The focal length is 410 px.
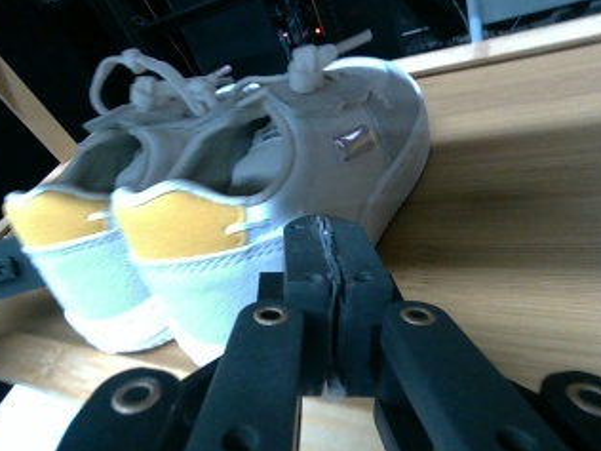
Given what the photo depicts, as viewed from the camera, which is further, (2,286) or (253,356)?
(2,286)

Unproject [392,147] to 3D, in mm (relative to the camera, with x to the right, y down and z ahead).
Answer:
(34, -29, 153)

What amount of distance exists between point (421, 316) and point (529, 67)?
0.585 feet

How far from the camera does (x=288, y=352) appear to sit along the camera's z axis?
6.1 centimetres

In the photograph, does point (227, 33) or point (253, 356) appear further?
point (227, 33)

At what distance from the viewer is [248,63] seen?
1.56 m

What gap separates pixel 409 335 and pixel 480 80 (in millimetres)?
181

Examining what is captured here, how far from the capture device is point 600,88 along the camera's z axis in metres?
0.17

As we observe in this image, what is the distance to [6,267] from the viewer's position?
15.9cm

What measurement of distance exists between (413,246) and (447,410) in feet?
0.33

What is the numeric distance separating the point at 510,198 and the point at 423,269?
0.04m

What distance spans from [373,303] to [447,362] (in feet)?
0.06

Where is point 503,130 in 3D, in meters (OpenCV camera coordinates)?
(0.084, -0.040, 0.175)

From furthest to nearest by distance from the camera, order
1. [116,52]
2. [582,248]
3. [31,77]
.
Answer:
[116,52] > [31,77] > [582,248]

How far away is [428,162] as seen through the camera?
178 millimetres

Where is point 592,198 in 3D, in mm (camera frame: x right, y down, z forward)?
(93, -9, 135)

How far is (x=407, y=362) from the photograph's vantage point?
63 mm

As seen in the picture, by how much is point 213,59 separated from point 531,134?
4.946ft

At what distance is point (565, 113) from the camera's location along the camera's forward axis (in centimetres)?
16.8

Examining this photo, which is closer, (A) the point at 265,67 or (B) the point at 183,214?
(B) the point at 183,214

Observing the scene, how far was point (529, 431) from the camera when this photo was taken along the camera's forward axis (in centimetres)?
5.0

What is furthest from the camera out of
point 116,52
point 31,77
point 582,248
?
point 116,52

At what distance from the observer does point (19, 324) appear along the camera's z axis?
0.20 m
